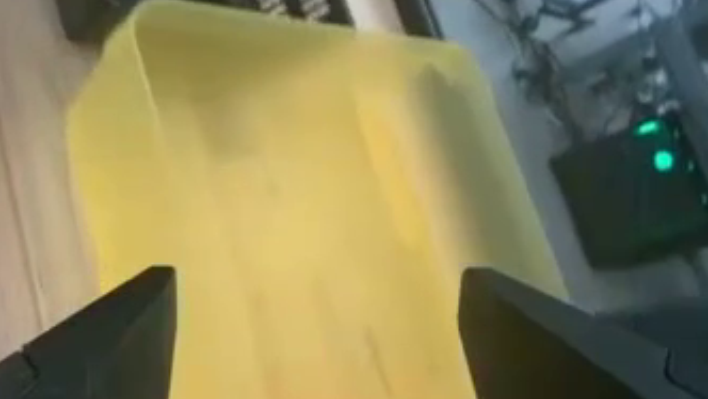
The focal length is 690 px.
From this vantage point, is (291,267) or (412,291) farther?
(412,291)

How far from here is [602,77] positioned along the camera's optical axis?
3129 millimetres

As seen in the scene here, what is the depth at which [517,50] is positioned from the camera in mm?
3081

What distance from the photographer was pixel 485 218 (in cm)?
43.3

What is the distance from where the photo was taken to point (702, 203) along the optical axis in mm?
2620

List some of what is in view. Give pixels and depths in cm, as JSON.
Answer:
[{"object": "yellow bin", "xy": [297, 254], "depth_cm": 35.3}]

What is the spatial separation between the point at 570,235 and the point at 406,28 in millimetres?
2422

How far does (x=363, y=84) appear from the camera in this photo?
407 millimetres

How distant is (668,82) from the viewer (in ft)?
9.71

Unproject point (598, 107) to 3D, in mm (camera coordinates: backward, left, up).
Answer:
(-3107, -1026, 395)

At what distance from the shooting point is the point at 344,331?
0.36 metres

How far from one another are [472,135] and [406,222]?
6.6cm

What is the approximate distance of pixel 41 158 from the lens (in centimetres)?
26.1

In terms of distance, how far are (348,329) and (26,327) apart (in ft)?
0.57

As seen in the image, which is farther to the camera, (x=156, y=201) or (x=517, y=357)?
(x=156, y=201)

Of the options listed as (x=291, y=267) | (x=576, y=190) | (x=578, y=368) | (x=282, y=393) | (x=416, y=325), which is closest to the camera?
(x=578, y=368)

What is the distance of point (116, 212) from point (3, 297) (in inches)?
1.96

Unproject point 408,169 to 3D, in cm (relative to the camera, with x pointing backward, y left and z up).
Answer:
(-44.9, -3.3, 1.9)
